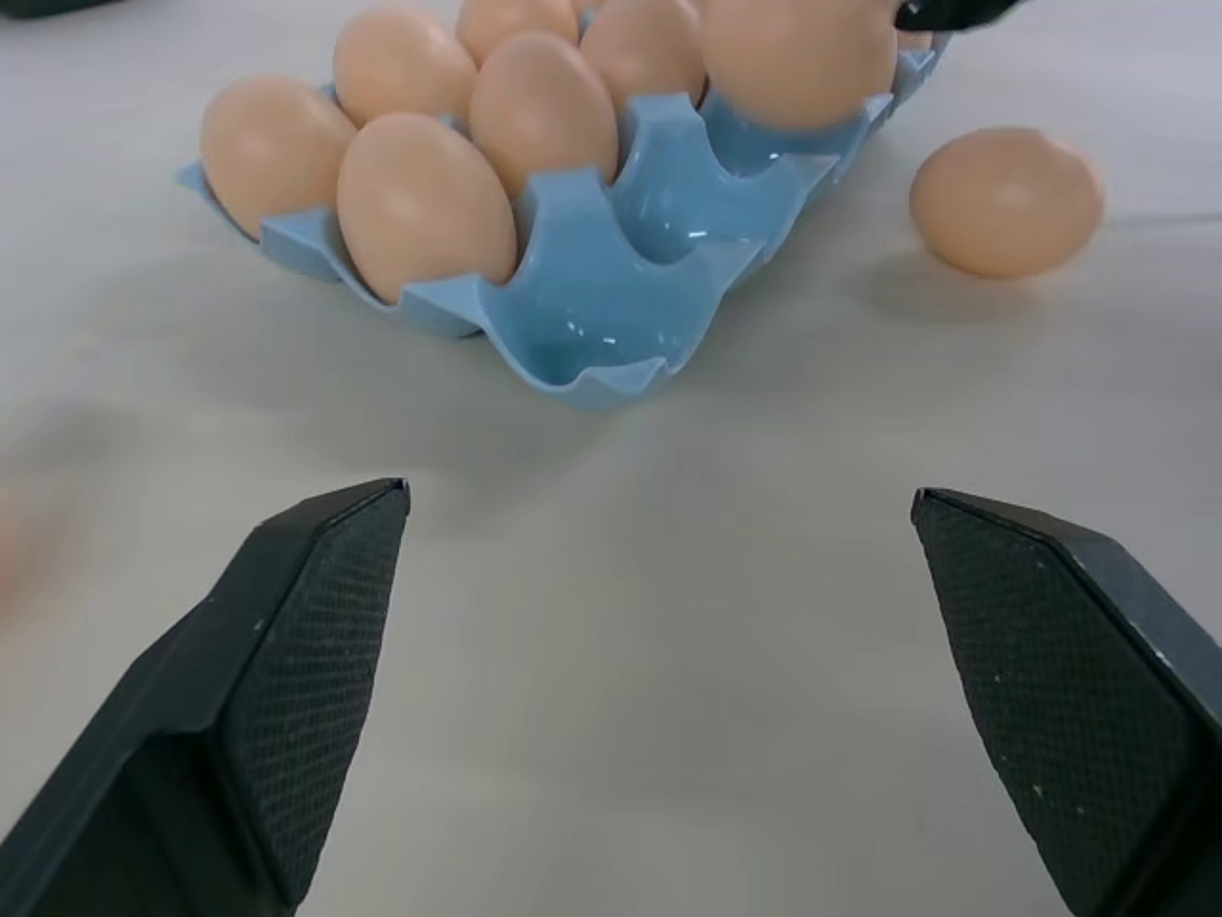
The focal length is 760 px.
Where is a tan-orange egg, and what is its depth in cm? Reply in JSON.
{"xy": [426, 214], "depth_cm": 16.8}
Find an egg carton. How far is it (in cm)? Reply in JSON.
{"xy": [631, 266], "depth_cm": 18.3}
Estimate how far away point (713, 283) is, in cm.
17.1
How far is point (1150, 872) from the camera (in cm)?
6.1
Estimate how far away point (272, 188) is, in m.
0.18
